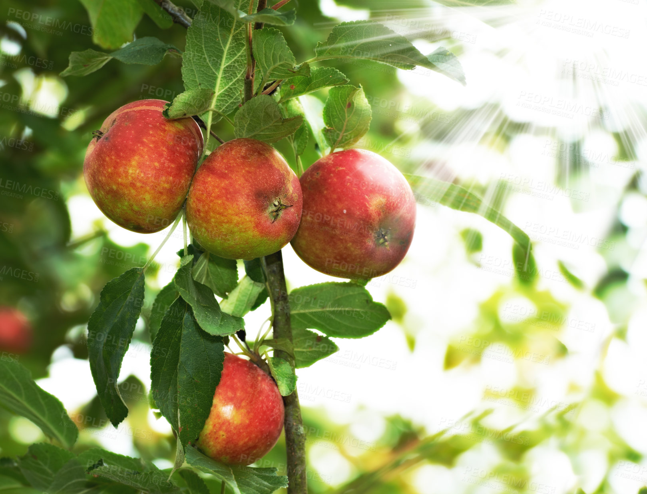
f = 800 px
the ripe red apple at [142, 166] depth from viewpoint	40.7 cm
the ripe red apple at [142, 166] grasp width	6.9 cm
